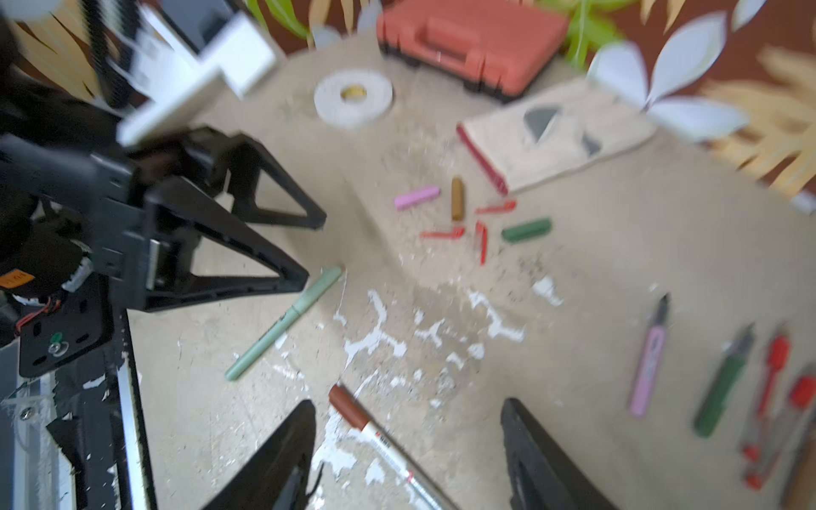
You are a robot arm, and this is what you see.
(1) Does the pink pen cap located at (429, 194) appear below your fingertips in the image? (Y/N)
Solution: N
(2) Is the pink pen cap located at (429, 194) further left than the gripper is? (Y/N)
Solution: N
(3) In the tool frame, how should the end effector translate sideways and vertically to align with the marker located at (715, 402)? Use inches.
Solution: 10.2 inches right, then 4.8 inches down
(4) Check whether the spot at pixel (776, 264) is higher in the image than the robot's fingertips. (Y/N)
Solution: Y
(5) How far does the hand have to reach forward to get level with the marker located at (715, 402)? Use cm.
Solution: 10.2 centimetres
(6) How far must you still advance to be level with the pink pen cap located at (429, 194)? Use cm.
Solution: 28.2 centimetres
